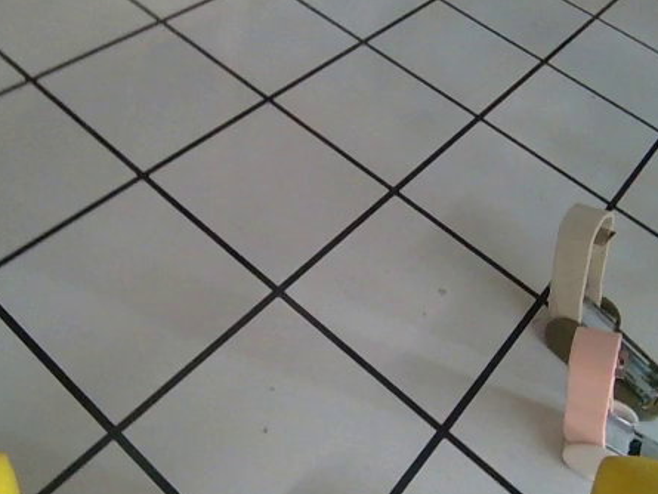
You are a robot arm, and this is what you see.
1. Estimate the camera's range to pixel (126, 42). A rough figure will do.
376 millimetres
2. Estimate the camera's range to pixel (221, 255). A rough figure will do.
293 millimetres
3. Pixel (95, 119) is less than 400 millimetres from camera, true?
yes
